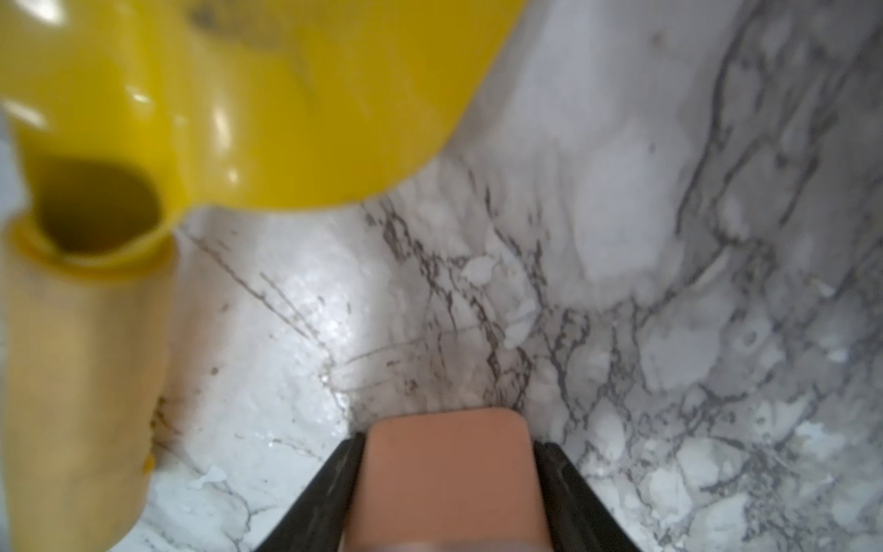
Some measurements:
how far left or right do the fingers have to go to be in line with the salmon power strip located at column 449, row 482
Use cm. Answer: 0.1 cm right.
